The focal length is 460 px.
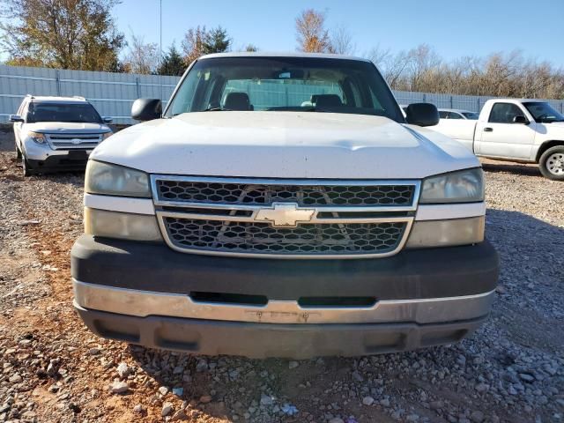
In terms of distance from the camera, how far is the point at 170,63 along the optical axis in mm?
36156

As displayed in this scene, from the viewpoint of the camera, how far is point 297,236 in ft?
6.88

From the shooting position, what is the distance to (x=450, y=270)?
208cm

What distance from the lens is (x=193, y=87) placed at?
3.84 meters

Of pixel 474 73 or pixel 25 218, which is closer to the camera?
pixel 25 218

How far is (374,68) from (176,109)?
5.66ft

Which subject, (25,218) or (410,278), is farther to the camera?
(25,218)

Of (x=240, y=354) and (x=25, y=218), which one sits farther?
(x=25, y=218)

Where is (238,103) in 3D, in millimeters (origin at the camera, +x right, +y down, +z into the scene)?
(-348, -862, 3668)

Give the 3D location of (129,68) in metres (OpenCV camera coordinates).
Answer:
(-11.80, -11.05, 35.44)

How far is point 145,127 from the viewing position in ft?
9.07

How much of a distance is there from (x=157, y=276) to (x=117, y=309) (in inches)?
10.7

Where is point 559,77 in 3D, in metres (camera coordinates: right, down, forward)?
(25.12, -12.10, 41.62)

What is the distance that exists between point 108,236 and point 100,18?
31.0 metres

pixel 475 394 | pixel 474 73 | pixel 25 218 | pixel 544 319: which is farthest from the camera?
pixel 474 73

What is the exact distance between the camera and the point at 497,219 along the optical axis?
6.57 meters

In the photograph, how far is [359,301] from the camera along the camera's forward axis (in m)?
2.09

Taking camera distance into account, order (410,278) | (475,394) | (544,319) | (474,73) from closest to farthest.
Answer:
(410,278) < (475,394) < (544,319) < (474,73)

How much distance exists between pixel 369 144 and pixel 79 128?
8.76 metres

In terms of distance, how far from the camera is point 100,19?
28.8 meters

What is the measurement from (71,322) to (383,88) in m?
2.99

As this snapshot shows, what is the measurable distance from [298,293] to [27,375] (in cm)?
171

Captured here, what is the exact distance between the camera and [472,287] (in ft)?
6.96
